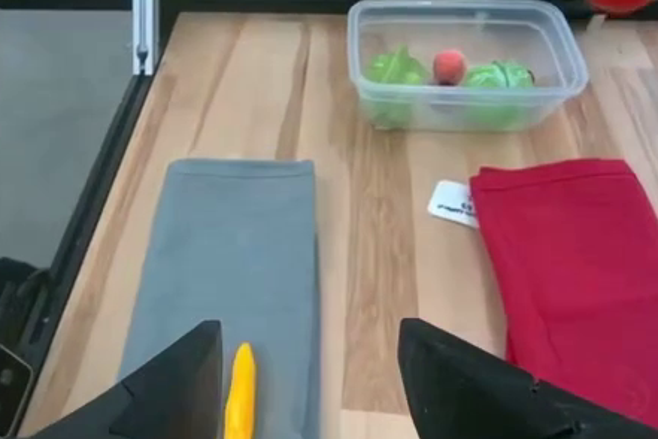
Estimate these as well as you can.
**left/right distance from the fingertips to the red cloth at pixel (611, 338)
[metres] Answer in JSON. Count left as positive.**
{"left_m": -0.193}

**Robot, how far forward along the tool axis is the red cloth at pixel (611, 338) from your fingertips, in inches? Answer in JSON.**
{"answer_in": 6.0}

